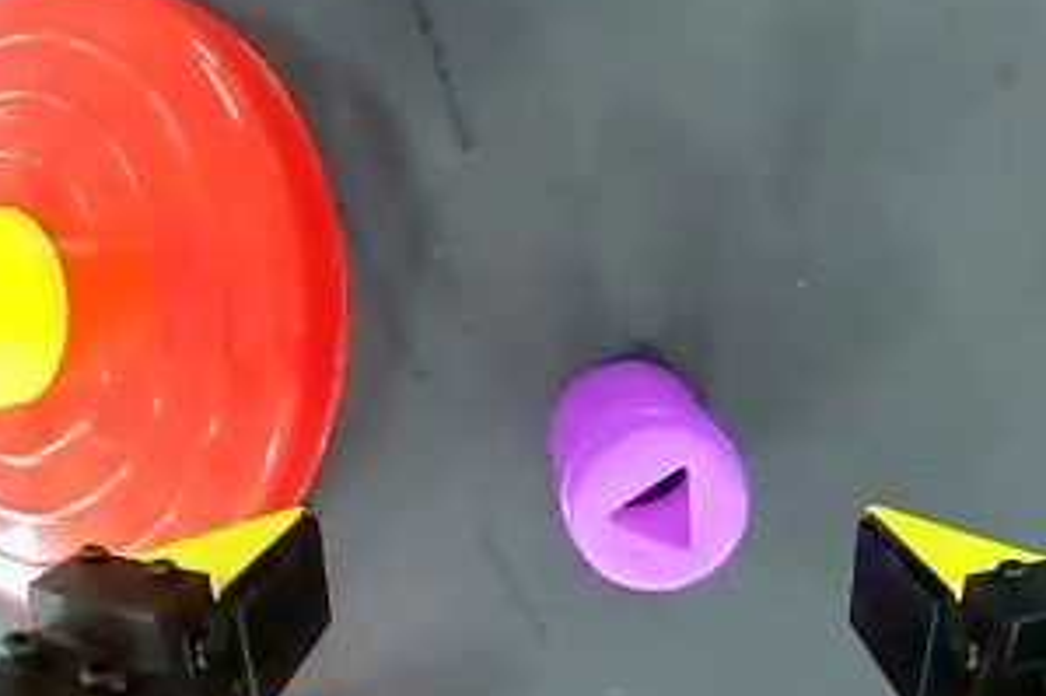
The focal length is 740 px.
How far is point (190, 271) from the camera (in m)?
0.138
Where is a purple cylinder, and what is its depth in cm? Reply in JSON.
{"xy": [652, 494], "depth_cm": 11.9}
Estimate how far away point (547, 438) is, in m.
0.165
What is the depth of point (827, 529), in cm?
16.9
